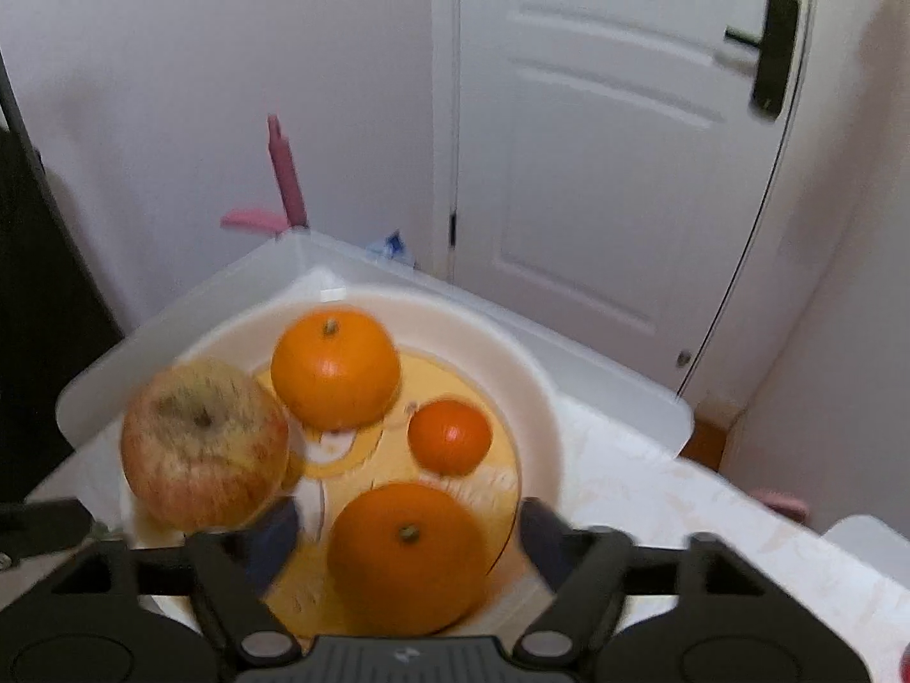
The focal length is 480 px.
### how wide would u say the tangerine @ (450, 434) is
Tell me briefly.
It measures about 3.6 cm.

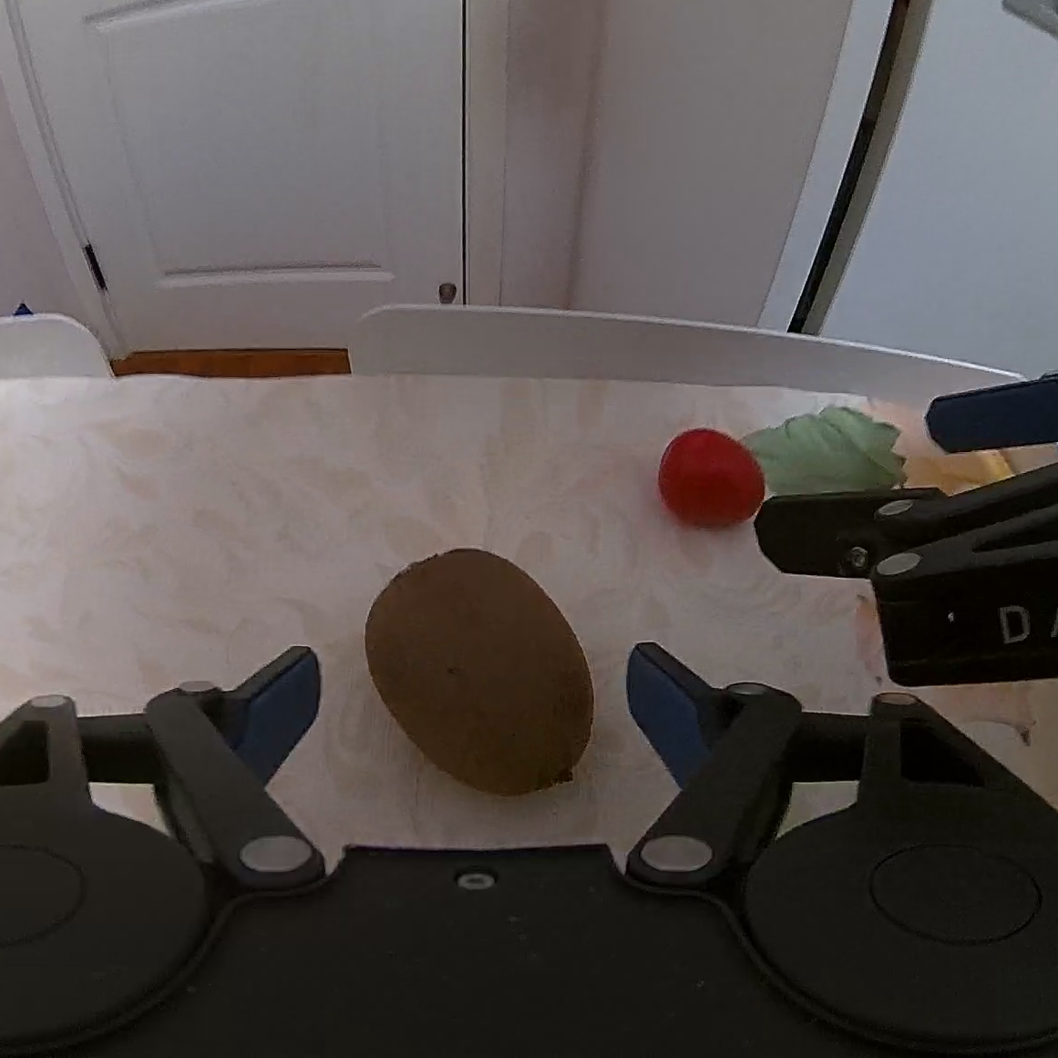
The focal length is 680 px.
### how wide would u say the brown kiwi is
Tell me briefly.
It measures about 4.7 cm.

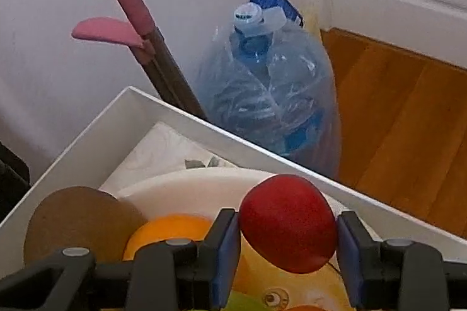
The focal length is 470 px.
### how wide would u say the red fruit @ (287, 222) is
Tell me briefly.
It measures about 3.2 cm.

